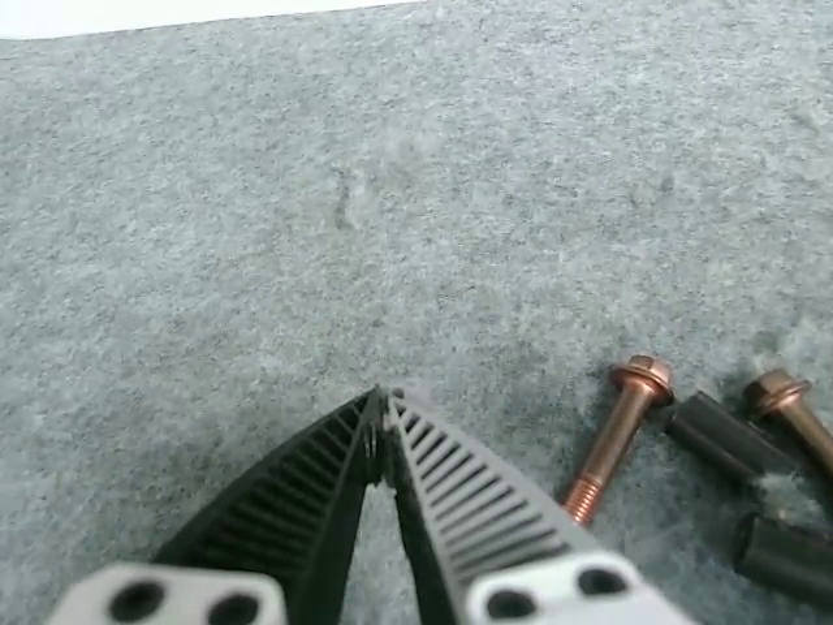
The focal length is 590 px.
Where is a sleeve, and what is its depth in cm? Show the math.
Position in the image: (723, 439)
Endpoints: (715, 466), (744, 422)
Span in pixels = sqrt((744 - 715)**2 + (466 - 422)**2) = 53 px
Physical span ~ 1.5 cm
Depth = focal length * physical span / span in pixels = 590 * 1.5 / 53 = 16.7 cm
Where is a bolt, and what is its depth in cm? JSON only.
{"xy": [620, 435], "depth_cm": 18.1}
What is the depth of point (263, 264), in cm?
26.1
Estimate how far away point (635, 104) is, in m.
0.297
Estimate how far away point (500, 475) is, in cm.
9.9
